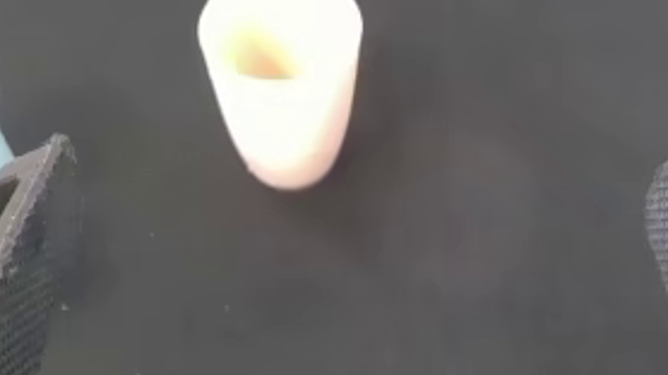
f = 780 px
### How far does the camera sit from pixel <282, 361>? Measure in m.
0.387 m

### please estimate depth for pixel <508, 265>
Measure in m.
0.416 m

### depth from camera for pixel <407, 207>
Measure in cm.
43.8 cm

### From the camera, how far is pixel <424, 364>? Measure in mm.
384 mm

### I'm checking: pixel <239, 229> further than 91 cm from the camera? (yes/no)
No

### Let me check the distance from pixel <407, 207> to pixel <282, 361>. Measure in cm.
11.3 cm

